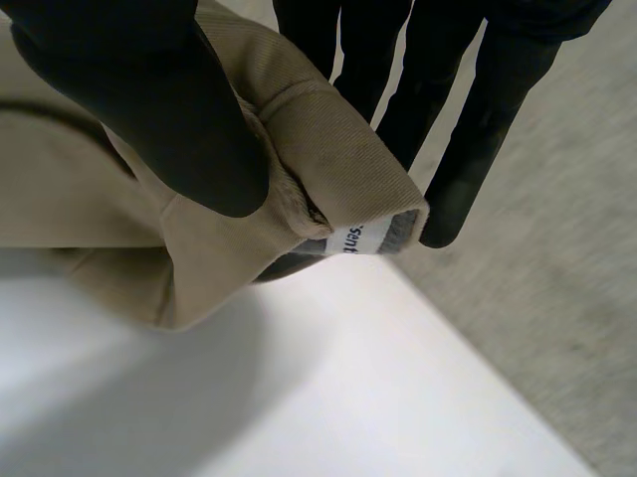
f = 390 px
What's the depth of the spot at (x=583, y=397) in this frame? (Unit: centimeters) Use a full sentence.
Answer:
The range from the camera to the spot at (x=583, y=397) is 52.7 centimeters.
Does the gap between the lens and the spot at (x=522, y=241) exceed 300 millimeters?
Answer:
yes
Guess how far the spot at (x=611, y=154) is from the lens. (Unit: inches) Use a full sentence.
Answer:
Measured from the camera, the spot at (x=611, y=154) is 18.7 inches away.
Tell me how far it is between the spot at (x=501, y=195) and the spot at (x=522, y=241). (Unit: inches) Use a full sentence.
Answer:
The spot at (x=501, y=195) and the spot at (x=522, y=241) sit about 2.8 inches from each other.
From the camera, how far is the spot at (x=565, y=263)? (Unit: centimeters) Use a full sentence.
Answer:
From the viewpoint of this photo, the spot at (x=565, y=263) is 51.4 centimeters away.
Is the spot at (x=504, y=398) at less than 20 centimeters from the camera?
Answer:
no
